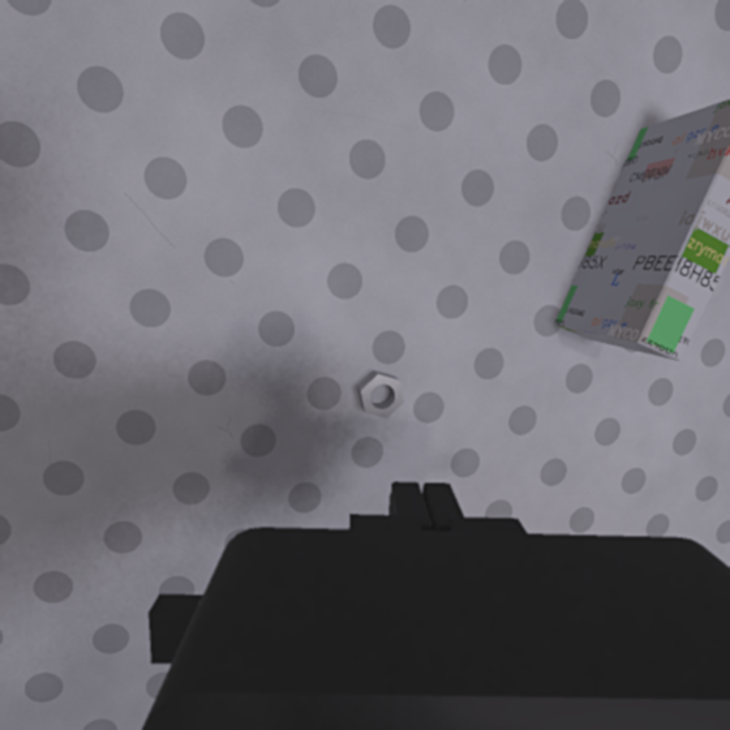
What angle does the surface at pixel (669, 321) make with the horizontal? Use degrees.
0
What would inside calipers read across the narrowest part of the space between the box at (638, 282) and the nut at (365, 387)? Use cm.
8.8
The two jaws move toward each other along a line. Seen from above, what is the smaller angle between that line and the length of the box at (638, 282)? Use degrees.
70
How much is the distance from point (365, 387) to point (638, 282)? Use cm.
12.6
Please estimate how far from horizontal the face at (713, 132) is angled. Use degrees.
90
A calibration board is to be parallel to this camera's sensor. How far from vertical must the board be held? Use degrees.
73
